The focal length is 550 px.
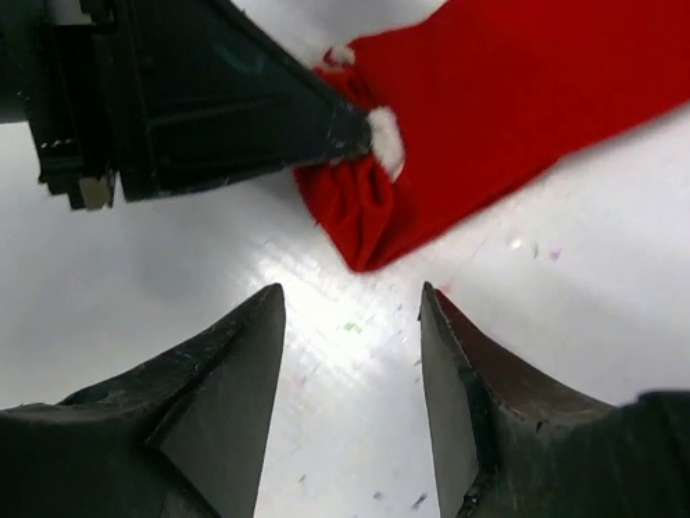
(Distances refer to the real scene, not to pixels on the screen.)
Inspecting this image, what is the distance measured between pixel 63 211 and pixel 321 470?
0.568ft

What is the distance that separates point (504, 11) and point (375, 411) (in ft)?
0.52

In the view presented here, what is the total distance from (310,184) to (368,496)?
0.398 ft

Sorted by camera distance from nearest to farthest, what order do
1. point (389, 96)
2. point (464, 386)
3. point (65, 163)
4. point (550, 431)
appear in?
1. point (550, 431)
2. point (464, 386)
3. point (65, 163)
4. point (389, 96)

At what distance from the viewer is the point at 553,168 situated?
19.2 cm

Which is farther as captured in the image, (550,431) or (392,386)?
(392,386)

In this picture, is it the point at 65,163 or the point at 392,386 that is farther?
the point at 392,386

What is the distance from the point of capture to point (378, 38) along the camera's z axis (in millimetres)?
206

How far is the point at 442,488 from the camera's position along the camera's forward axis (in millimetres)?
105

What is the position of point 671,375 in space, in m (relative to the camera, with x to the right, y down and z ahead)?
(0.108, 0.039, 0.177)

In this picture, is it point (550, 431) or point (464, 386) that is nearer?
point (550, 431)

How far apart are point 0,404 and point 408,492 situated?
0.675 feet

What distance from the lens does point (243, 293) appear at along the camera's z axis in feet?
0.76

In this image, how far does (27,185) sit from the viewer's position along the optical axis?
0.28 m

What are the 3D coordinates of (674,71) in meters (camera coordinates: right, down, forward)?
(0.111, -0.063, 0.176)

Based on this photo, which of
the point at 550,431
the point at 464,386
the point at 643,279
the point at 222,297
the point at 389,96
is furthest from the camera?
the point at 222,297

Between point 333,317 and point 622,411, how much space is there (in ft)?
0.60

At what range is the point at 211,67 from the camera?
0.16 meters

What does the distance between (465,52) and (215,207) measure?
4.80 inches

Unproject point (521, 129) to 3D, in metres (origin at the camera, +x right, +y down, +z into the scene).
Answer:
(0.062, -0.046, 0.188)

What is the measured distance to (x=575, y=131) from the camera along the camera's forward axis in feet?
0.60

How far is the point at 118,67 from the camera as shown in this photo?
144 mm

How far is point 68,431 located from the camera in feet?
0.16
